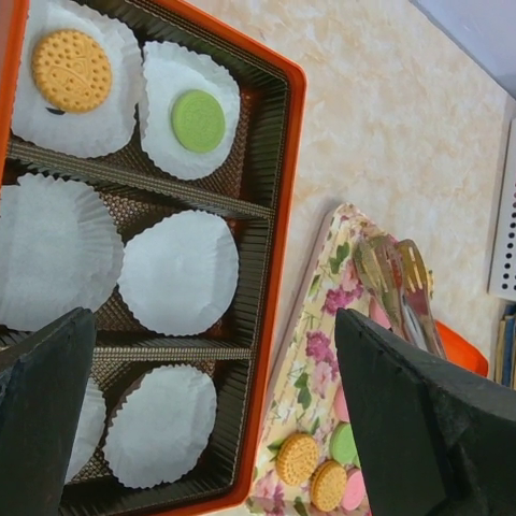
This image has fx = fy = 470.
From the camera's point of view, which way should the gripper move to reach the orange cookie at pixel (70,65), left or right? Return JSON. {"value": "left"}
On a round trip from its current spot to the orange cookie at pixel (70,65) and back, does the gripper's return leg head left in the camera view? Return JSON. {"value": "no"}
